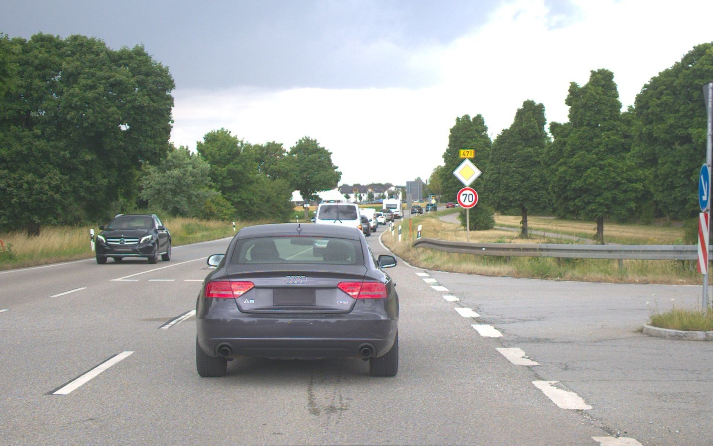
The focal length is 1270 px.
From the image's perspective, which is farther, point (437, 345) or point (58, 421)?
point (437, 345)

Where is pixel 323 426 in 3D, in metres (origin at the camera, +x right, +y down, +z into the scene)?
(-0.22, 1.47, 9.09)

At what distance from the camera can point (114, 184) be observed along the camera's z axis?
6047 centimetres

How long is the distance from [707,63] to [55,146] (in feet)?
97.7

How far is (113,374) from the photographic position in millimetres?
11889

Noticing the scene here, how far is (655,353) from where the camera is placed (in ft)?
45.7

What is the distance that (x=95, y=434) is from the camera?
8.73 metres

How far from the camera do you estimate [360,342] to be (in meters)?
10.4

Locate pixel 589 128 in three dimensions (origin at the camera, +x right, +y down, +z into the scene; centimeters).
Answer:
(1371, -523, 7423)

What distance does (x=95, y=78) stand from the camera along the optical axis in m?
60.3

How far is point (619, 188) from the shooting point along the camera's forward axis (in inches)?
2854

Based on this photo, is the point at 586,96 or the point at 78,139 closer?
the point at 78,139

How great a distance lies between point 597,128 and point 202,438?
2640 inches

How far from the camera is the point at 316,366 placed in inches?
422

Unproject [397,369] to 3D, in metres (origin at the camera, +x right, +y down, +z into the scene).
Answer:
(0.38, 1.32, 11.18)

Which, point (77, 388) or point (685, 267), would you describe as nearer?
point (77, 388)

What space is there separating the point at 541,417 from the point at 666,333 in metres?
6.42

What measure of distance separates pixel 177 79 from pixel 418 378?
52837 mm

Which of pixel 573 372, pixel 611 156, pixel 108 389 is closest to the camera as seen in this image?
pixel 108 389

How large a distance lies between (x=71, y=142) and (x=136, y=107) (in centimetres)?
351

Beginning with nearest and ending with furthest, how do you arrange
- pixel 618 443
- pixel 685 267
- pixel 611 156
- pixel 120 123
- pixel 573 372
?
1. pixel 618 443
2. pixel 573 372
3. pixel 685 267
4. pixel 120 123
5. pixel 611 156

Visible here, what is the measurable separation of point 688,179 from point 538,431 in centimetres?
4848

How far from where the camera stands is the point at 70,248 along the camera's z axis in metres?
44.5
